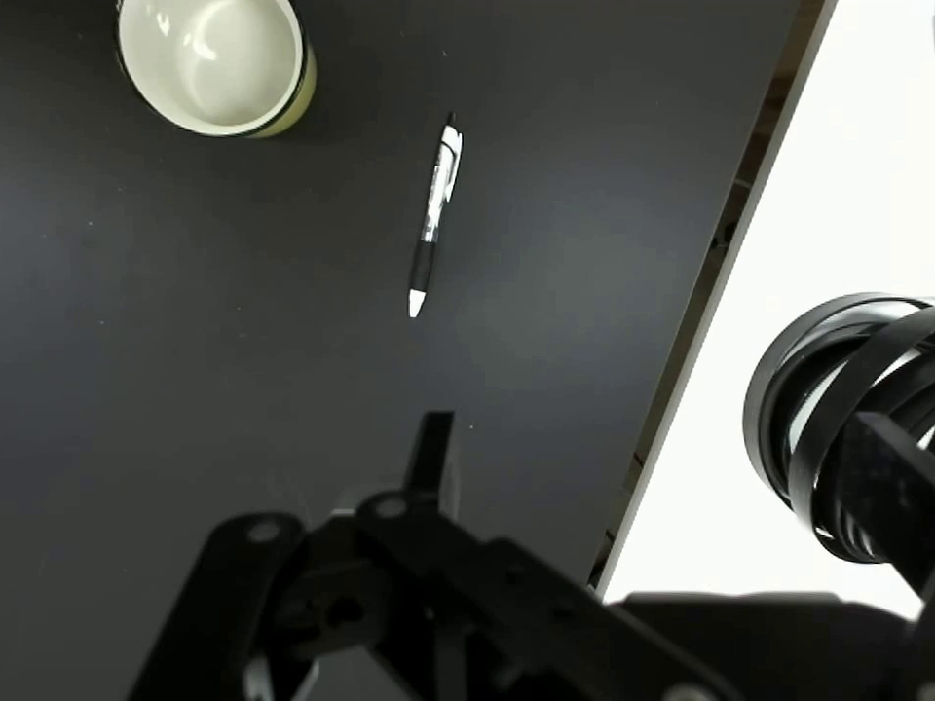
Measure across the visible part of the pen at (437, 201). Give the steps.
Real span ≈ 13.1 cm
Endpoints: (411, 316), (455, 128)
Span in the image = √((455 − 411)² + (316 − 128)²) = 193 px
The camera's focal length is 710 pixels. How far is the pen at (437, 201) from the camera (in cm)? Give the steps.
Distance = focal length × real span ÷ span in the image = 710 × 13.1 ÷ 193 = 48.2 cm
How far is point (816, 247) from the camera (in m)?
0.560
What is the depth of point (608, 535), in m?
0.596
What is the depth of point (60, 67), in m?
0.439
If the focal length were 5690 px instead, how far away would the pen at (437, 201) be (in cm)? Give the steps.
Distance = focal length × real span ÷ span in the image = 5690 × 13.1 ÷ 193 = 386.2 cm
